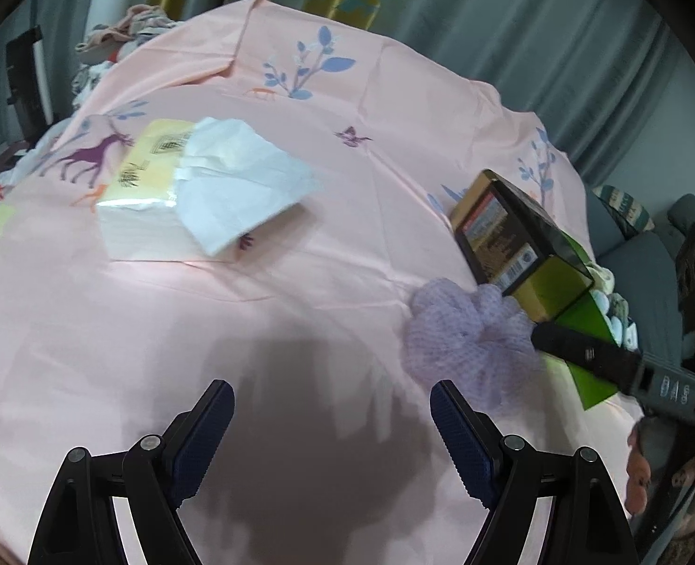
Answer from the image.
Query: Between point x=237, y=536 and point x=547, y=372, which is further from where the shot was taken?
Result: point x=547, y=372
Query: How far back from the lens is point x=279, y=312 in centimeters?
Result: 17.2
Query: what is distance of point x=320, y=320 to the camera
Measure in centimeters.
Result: 18.0
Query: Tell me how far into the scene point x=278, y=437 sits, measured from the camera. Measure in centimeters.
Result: 12.4
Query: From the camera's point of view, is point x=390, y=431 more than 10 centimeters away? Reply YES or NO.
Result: YES
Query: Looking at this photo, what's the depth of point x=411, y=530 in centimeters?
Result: 11.0
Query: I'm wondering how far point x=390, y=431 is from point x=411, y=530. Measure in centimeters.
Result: 6.1
